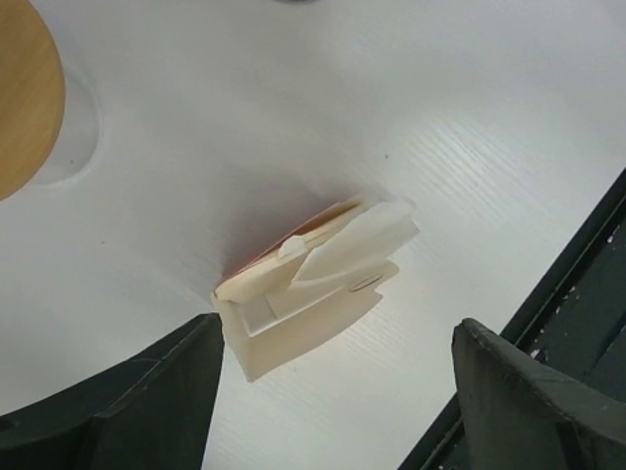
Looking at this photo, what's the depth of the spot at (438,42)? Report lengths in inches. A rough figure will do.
16 in from the camera.
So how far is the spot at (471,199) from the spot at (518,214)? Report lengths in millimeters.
approx 45 mm
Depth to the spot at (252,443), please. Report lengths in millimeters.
The depth is 414 mm.
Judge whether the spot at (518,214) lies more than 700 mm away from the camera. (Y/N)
N
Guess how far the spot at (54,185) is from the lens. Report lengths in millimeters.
It's roughly 379 mm from the lens.
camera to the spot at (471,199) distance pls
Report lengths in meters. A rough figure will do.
Depth: 0.43 m.
